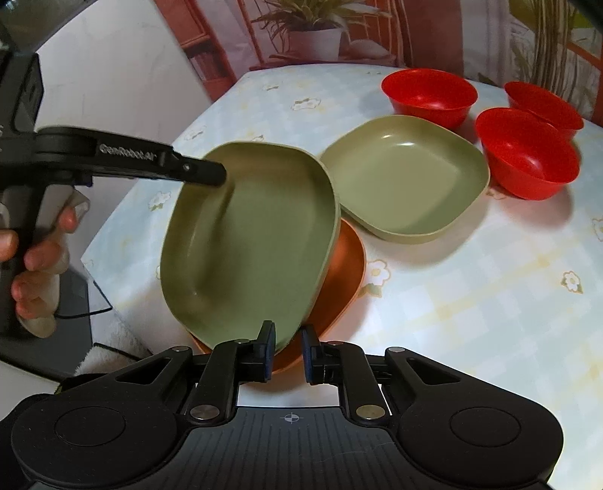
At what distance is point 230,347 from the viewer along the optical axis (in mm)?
89

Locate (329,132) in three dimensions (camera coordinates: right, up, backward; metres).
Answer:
(0.050, 0.170, -0.338)

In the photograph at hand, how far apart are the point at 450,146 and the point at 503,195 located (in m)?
0.074

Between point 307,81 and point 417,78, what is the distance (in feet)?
0.753

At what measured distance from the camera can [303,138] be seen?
1.133 ft

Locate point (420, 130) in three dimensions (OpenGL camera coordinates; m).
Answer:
(0.141, 0.144, -0.259)

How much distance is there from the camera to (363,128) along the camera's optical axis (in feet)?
0.908

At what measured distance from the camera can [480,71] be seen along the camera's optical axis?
35.5 centimetres

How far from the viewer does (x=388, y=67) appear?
41.0 centimetres

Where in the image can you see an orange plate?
(345,272)

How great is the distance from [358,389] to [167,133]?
112.9 centimetres

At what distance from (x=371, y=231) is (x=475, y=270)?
0.097m

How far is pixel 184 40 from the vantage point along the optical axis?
26.10 inches

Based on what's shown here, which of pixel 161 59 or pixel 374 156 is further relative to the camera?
pixel 161 59

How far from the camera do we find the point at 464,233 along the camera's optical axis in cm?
21.3

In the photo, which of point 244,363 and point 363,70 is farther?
point 363,70

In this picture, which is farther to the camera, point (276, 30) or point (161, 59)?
point (161, 59)

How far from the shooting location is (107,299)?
0.999 feet
